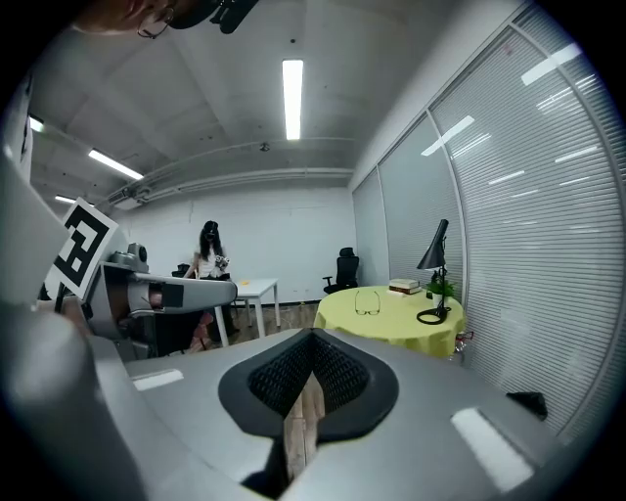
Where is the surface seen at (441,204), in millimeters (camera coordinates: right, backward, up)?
(1135, -1023, 433)

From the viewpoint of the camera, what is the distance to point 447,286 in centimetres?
69.8

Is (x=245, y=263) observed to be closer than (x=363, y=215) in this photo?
No

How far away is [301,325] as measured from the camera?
7.245 feet

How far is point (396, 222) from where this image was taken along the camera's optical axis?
1.714 metres

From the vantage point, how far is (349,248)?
9.868 ft

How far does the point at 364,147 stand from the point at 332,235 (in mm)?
1892

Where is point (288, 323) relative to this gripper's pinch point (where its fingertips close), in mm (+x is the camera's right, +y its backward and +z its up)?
(-407, -2196, -1118)

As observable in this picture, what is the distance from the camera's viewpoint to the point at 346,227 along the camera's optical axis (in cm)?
328.4

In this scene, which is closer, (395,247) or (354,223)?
(395,247)

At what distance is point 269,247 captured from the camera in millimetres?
3174

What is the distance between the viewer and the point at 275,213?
3191 mm

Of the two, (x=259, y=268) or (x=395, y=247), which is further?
(x=259, y=268)

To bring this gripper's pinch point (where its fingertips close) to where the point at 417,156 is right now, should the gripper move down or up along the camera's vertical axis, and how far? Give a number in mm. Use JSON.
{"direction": "up", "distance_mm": 1067}

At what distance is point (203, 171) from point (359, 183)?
3.745 meters

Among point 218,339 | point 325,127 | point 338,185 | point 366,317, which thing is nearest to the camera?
point 366,317

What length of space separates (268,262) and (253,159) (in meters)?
2.457

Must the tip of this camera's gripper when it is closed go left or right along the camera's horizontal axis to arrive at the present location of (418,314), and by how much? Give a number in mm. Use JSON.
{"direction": "right", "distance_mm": 587}

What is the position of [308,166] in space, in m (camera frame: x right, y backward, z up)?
(-0.099, -3.053, 1.949)

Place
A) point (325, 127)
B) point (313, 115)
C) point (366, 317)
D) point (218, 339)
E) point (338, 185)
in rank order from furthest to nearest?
1. point (338, 185)
2. point (325, 127)
3. point (313, 115)
4. point (218, 339)
5. point (366, 317)

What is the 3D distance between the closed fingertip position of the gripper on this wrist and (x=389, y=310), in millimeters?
906

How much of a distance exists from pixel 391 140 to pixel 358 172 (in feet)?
3.734

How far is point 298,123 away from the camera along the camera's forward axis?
5.348 ft

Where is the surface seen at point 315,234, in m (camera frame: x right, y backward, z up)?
(0.055, -3.248, 0.415)

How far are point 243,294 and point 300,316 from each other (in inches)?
57.81

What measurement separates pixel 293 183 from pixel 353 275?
245.1 cm

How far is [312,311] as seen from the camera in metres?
2.754
